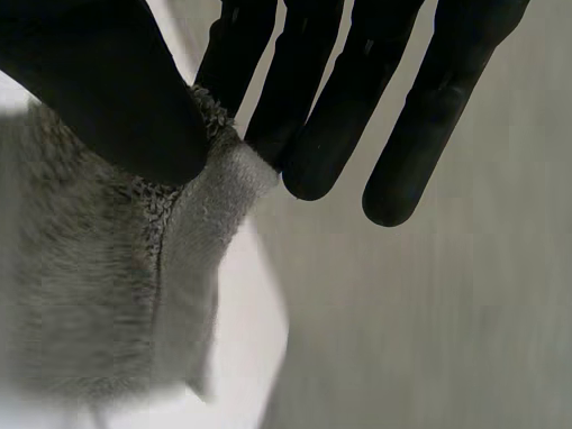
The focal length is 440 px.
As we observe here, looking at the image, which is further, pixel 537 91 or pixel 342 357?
pixel 342 357

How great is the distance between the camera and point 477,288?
61.0cm

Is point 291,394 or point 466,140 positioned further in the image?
point 291,394

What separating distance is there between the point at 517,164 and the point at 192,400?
470 millimetres

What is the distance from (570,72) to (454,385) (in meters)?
0.434

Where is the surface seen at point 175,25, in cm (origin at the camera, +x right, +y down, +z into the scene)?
(-15.4, -26.6, 60.7)

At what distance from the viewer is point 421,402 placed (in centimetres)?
66.0

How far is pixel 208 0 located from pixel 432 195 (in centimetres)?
39.9

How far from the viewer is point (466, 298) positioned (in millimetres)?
616

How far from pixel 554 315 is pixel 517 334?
0.051 metres

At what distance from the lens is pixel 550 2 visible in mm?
523

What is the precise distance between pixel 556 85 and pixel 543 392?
15.86 inches

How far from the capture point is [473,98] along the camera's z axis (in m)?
0.559

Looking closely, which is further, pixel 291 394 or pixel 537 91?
pixel 291 394

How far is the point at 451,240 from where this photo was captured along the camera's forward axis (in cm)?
60.3

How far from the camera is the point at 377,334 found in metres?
0.651

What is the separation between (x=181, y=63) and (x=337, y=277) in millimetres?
371

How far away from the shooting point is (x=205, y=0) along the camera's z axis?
1.947 feet

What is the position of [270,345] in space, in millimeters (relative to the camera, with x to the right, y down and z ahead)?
(-21, 171, 578)

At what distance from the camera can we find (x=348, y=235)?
62.8 centimetres

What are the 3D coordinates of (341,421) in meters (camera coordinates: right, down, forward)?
(0.085, 0.322, 0.694)
